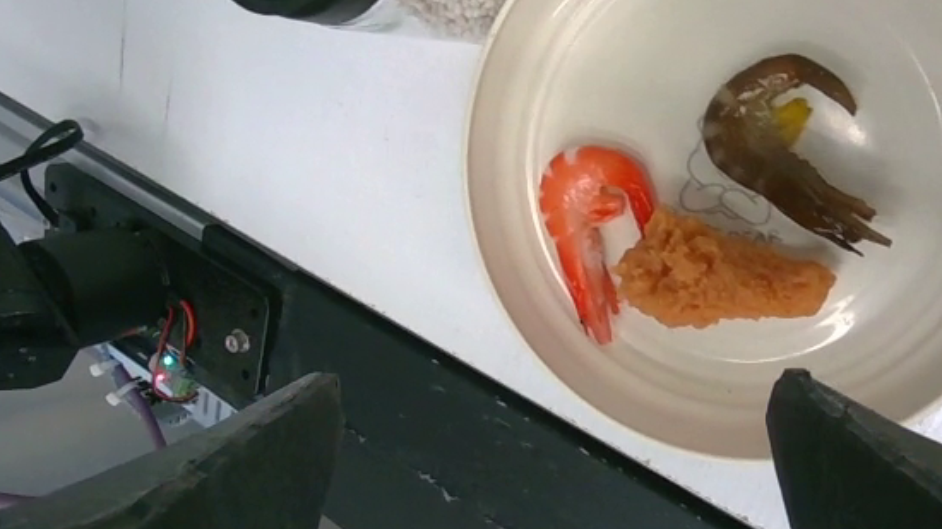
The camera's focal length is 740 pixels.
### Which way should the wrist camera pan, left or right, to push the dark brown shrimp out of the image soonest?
Left.

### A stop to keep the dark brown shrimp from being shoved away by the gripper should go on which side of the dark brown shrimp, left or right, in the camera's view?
Right.

